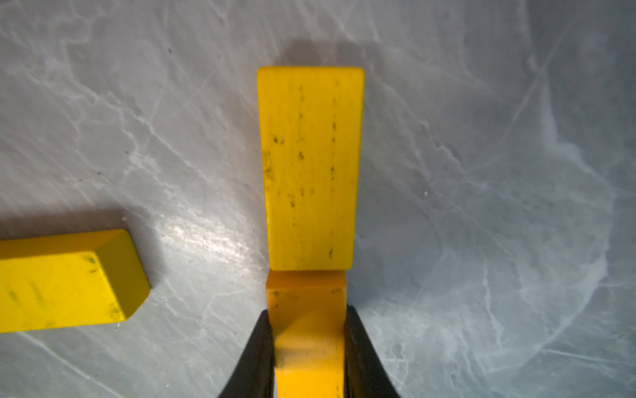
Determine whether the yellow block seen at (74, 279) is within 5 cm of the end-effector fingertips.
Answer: No
